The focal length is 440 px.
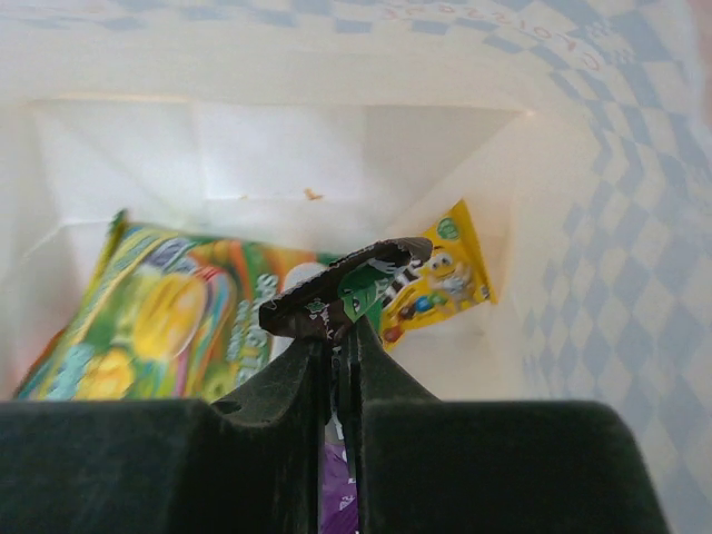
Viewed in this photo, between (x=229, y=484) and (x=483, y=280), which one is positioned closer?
(x=229, y=484)

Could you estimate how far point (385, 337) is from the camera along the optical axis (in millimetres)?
286

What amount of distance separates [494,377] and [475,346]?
0.078 feet

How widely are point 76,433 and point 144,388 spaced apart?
0.216 m

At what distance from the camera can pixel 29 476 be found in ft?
0.099

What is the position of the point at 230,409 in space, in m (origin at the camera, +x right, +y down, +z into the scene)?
(-0.021, 0.023, 0.071)

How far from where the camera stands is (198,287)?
0.243 meters

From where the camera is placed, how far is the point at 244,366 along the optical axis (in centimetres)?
23.1

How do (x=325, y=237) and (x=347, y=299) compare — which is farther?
(x=325, y=237)

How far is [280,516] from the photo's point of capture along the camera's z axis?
60mm

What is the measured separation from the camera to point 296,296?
121 millimetres

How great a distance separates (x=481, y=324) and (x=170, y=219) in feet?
0.704

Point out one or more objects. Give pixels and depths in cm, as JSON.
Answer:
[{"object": "yellow candy pack", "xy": [443, 279], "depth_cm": 27.4}, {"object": "large green-yellow pack", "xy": [167, 328], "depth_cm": 23.3}]

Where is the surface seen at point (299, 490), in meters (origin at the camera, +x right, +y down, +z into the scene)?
(-0.008, 0.031, 0.062)

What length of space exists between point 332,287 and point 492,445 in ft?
0.306

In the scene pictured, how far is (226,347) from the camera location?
9.16 inches

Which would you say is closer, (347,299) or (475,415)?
(475,415)

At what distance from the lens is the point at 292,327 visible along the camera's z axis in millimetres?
120
